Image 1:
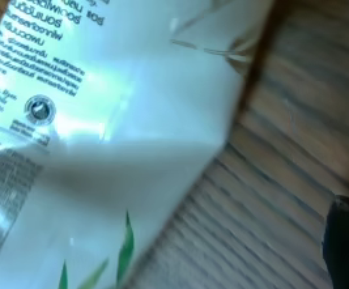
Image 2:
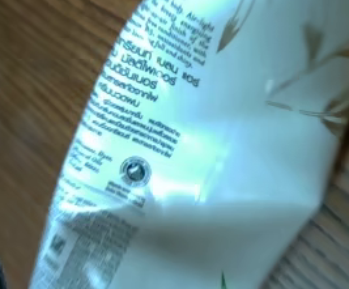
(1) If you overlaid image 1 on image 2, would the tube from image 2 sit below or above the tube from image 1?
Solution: Below.
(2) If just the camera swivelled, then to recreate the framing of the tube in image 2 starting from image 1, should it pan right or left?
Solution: Left.
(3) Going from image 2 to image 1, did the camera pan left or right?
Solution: Right.
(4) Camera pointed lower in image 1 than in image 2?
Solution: Yes.
